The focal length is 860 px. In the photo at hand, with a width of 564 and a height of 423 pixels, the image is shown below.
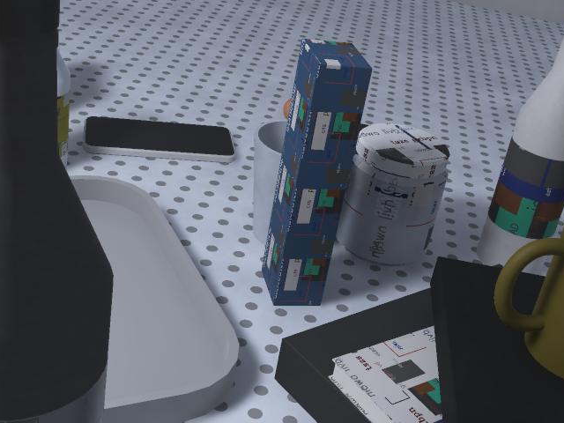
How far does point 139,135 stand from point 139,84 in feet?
0.505

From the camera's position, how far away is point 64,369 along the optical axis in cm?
31.0

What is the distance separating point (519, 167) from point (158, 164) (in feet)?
1.103

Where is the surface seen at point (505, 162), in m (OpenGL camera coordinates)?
(0.190, 0.042, -0.726)

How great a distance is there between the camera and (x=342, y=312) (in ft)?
2.161

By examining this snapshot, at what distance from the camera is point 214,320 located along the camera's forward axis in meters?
0.595

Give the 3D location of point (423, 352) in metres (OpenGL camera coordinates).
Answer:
(0.090, -0.090, -0.546)

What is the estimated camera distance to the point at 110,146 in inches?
32.36

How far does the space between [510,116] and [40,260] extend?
35.23 inches

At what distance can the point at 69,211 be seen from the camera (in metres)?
0.302

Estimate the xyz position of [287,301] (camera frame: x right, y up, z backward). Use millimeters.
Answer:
(4, -69, -652)

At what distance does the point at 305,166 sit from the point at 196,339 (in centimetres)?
14.2

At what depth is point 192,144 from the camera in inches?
33.60

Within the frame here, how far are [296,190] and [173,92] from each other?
0.420m

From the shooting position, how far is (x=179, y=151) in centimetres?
83.7

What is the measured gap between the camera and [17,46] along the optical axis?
10.45 inches

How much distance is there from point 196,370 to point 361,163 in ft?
0.753

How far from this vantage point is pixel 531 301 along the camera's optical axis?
1.875 feet
